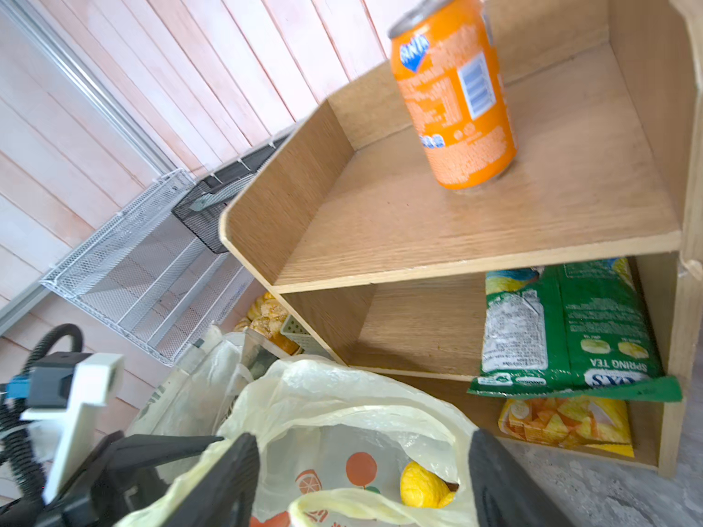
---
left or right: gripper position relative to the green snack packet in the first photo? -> Left.
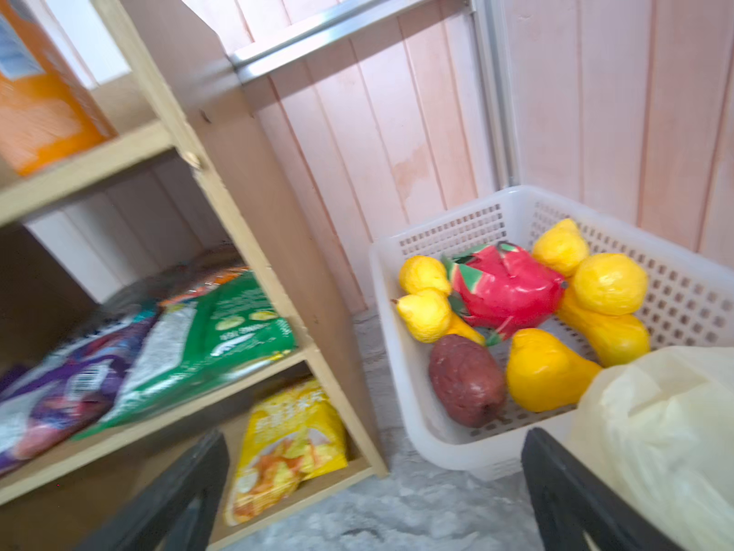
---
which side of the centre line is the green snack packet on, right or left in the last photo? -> Left.
